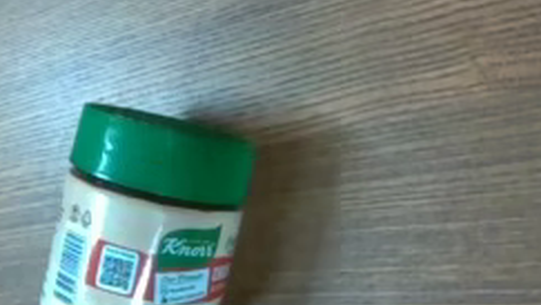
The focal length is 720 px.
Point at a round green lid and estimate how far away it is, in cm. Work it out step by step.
Pixel: (156, 154)
Endpoints: (77, 135), (250, 177)
Size in the image = sqrt((250 - 77)**2 + (177 - 135)**2) = 178 px
True size ~ 6.2 cm
Depth = focal length * true size / size in the image = 720 * 6.2 / 178 = 25.1 cm
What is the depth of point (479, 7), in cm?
24.7
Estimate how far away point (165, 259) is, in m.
0.240
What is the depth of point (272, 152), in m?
0.286
